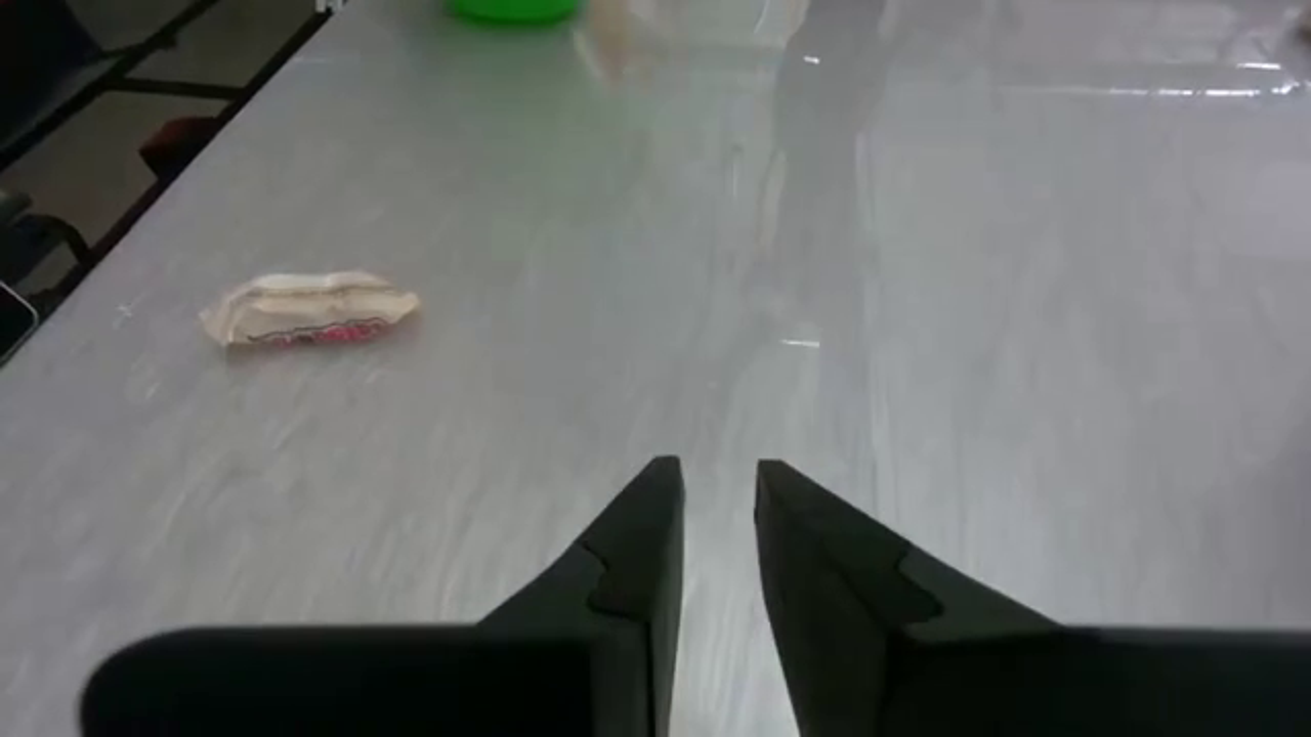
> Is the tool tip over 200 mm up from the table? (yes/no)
No
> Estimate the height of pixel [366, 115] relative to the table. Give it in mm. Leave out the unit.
0
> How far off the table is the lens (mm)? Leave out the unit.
206
